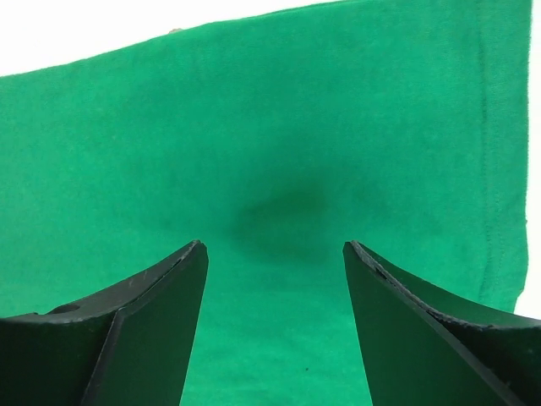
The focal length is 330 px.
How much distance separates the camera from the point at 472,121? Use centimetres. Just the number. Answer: 15.8
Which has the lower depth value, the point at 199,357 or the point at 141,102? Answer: point at 141,102
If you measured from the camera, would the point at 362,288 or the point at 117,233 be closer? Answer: point at 362,288
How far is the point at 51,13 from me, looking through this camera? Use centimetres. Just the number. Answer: 14.6
